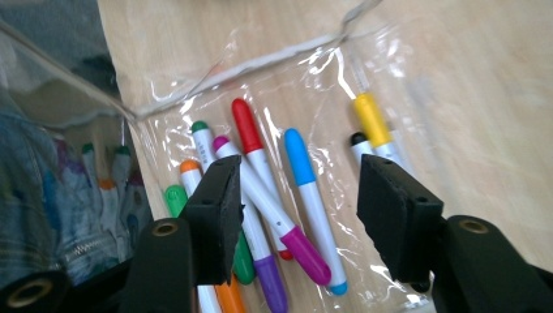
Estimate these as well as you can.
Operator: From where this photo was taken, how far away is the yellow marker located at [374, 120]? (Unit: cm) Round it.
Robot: 23
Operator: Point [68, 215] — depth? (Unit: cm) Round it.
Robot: 24
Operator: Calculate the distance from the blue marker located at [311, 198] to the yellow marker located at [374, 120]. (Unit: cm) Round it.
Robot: 8
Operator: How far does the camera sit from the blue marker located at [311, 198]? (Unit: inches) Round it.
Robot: 9
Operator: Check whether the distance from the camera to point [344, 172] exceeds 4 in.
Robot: Yes.
